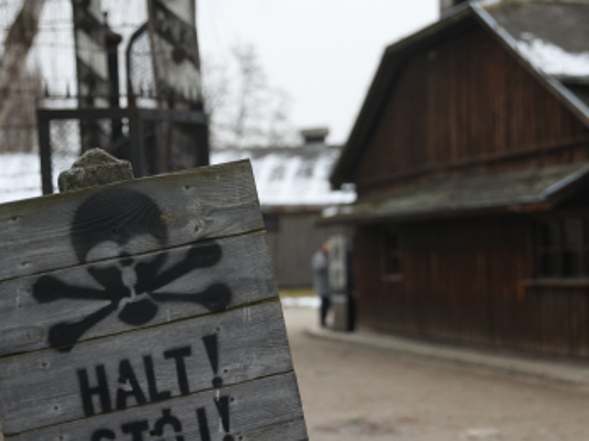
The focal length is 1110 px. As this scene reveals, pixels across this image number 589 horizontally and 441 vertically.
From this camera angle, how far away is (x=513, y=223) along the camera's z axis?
55.1ft

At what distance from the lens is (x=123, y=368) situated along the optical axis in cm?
260

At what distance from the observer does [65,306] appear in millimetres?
2593

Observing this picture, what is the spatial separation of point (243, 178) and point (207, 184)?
9cm

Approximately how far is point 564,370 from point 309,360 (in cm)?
461

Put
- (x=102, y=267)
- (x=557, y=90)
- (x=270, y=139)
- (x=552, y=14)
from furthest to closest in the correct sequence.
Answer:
(x=270, y=139) > (x=552, y=14) > (x=557, y=90) > (x=102, y=267)

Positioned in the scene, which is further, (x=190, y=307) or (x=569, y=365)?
(x=569, y=365)

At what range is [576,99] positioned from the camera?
47.1ft

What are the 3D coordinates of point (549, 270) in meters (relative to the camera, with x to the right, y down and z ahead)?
(3.73, 0.73, 16.07)

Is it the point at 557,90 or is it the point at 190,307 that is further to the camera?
the point at 557,90

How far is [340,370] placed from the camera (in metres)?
16.0

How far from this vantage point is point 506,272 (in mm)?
17040

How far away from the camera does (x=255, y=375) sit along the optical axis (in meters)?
2.68

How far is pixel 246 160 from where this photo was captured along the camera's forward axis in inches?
107

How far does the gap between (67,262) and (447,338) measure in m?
17.0

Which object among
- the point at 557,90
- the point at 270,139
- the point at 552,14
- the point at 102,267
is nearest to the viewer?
the point at 102,267

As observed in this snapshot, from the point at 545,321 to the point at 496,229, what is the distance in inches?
75.8

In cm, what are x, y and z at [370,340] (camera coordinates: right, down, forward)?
(146, 228, 2103)

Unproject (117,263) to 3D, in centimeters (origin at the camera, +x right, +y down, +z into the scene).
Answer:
(-41, 10, 263)

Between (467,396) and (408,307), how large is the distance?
319 inches

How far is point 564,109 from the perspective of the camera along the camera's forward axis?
15155mm

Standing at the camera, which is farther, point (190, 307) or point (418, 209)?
point (418, 209)

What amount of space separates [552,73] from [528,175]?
181 cm
